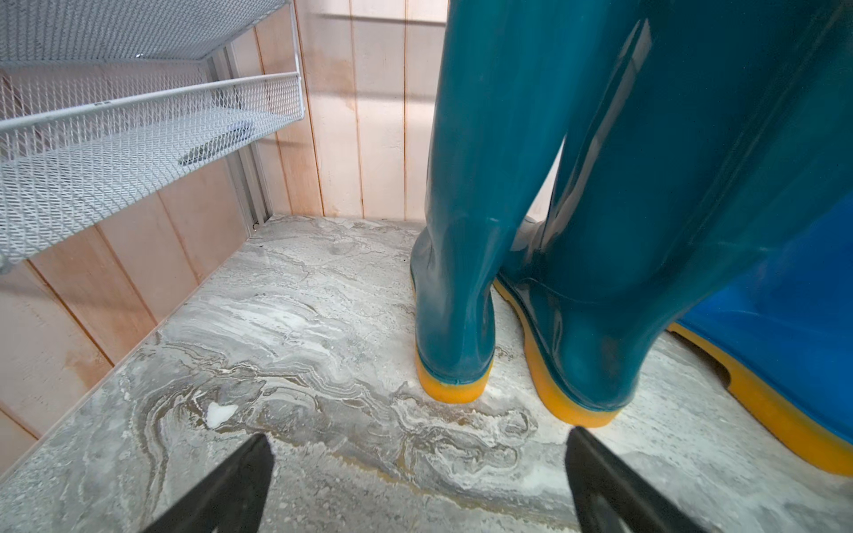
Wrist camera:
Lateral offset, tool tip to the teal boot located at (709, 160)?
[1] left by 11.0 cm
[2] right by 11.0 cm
2
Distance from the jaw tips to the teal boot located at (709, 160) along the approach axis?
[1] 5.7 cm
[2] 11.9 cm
1
